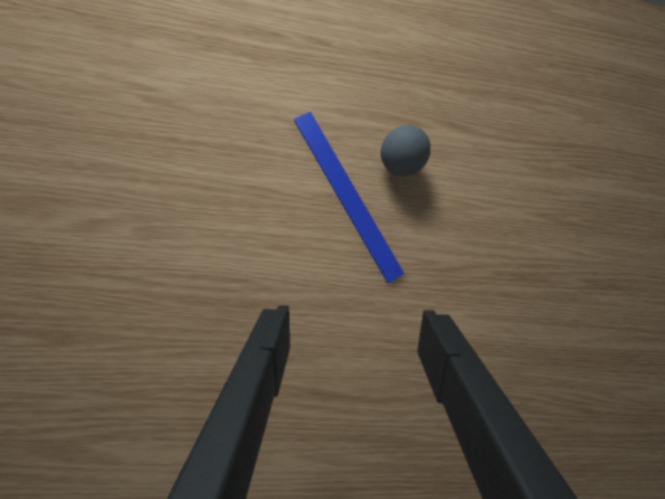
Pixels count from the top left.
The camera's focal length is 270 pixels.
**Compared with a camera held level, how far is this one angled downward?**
79 degrees

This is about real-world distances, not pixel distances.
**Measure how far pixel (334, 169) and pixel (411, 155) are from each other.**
3in

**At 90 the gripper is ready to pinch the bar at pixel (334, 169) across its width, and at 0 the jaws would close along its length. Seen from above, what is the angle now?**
58 degrees

